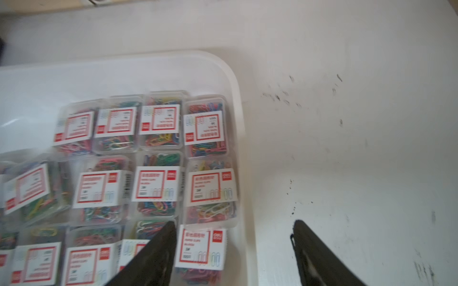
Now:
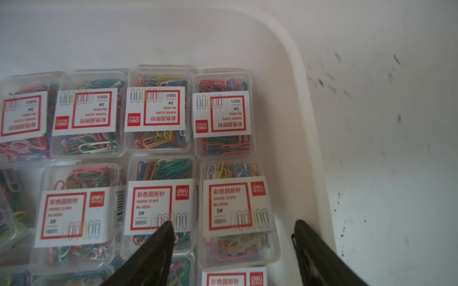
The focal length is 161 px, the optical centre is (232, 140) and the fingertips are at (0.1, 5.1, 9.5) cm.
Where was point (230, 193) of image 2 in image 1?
[207, 179]
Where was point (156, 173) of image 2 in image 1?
[156, 163]
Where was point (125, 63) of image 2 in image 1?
[141, 91]
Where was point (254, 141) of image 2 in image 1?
[227, 145]
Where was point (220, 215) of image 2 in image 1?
[199, 193]
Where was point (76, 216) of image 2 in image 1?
[99, 188]
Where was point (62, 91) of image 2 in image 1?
[102, 109]
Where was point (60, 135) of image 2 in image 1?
[99, 137]
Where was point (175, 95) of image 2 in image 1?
[173, 110]
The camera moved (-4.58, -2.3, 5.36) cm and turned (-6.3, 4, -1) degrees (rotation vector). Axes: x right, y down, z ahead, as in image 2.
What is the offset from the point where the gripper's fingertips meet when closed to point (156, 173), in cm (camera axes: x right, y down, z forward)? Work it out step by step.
Same point in image 1: (156, 163)
Lens distortion: small
With the camera's turn undone = (156, 163) rotated by (6.3, -4, 1) degrees = (142, 144)
Disparity in y = 144 - 173 = -29 px
Pixels from centre = 144 - 140 = 4 px
Depth = (focal length · move down - pixels from centre · move ahead) / disparity = (161 · (-2.3) - 4 · 5.36) / (-29) = (-370.3 - 21.44) / (-29) = -391.74 / (-29) = 13.5 cm
Right of the camera ≈ -6.5 cm
Down from the camera ≈ 2.6 cm
Offset = (right, down, depth) - fingertips = (-6.5, 2.6, 13.5) - (0.1, 5.1, 9.5) = (-6.6, -2.5, 4.0) cm
Between the fingers? no
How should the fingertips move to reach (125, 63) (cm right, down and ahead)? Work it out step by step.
Same point in image 1: (141, 91)
Lens distortion: small
With the camera's turn undone = (141, 91) rotated by (6.3, -4, 1) degrees = (122, 66)
Disparity in x = 122 - 125 = -3 px, too small to triangulate
Depth ≈ 14.2 cm
Right of the camera ≈ -9.6 cm
Down from the camera ≈ -6.3 cm
Offset = (right, down, depth) - fingertips = (-9.6, -6.3, 14.2) - (0.1, 5.1, 9.5) = (-9.7, -11.4, 4.7) cm
Between the fingers? no
